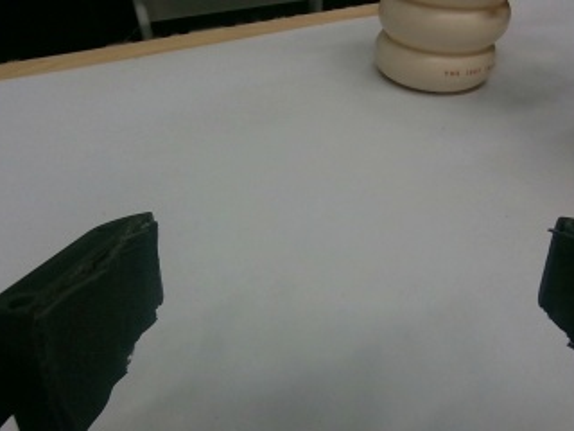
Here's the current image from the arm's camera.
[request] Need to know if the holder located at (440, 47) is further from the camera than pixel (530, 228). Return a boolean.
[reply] true
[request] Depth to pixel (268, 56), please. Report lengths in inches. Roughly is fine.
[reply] 15 inches
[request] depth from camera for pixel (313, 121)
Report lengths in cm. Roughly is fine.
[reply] 29 centimetres
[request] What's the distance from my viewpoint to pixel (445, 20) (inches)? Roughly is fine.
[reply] 11 inches
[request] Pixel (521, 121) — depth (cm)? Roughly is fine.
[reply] 28 centimetres
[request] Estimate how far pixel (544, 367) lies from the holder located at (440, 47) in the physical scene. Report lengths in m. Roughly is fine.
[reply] 0.23 metres
